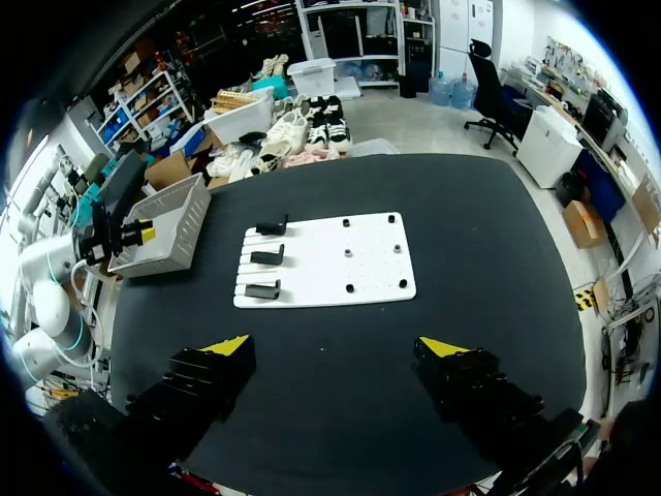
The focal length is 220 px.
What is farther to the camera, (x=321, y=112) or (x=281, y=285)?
(x=321, y=112)

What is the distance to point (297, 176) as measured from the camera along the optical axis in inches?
18.83

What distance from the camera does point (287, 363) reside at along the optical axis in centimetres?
29.6

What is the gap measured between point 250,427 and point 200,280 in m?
0.297

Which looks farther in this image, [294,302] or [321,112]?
[321,112]

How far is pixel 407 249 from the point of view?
13.52 inches

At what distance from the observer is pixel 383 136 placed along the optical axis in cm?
175.0

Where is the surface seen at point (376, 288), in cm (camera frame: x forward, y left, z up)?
(32.2, -6.2, -4.4)

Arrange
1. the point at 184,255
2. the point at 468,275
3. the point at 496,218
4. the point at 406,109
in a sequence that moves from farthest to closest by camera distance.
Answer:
the point at 406,109
the point at 184,255
the point at 496,218
the point at 468,275

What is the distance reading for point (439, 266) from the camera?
33.1 centimetres

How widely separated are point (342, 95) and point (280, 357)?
1501 mm

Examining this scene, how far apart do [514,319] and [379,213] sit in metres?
0.317

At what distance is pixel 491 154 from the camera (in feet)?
4.982

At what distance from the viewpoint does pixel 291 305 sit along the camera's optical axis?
330mm

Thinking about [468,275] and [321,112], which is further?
[321,112]

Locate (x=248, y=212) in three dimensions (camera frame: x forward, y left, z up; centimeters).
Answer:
(44.9, 19.2, 10.5)

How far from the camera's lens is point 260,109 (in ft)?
3.033

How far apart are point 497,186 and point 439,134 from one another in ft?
5.909

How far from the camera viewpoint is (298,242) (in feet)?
1.243

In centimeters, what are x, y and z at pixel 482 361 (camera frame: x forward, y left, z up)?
(6.8, -6.1, -4.2)

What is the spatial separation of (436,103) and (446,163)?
256.7 cm

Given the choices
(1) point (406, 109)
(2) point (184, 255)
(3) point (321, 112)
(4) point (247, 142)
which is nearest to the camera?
(2) point (184, 255)

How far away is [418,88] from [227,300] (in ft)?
10.883
